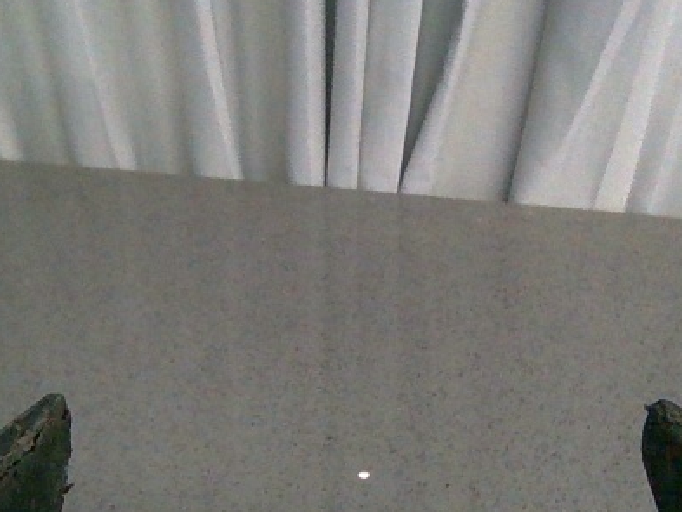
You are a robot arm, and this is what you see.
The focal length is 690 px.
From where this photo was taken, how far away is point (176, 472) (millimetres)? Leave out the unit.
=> 378
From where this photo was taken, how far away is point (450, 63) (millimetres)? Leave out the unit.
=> 581
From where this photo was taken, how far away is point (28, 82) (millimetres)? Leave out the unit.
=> 722
